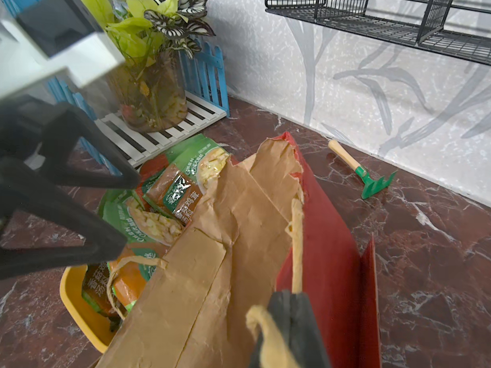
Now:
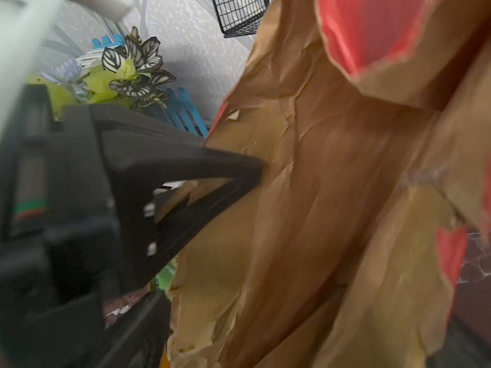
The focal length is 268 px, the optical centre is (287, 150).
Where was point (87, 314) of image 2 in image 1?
moved
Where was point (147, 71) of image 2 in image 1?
[186, 15]
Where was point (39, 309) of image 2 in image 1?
moved
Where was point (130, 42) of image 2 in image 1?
out of view
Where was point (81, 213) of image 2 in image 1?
moved
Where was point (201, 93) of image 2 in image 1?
[236, 61]
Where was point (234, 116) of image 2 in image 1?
moved
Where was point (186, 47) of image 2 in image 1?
[238, 11]
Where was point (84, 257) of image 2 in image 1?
moved
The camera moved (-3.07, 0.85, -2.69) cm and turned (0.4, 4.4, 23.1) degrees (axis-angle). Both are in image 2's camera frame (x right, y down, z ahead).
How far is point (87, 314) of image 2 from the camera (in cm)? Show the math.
Match in image 1: it moved, so can't triangulate
Estimated depth ≈ 7.5 cm
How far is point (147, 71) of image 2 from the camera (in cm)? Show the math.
Match in image 1: (186, 15)
Lens distortion: small, but non-square pixels can throw off triangulation
Estimated depth ≈ 48.0 cm
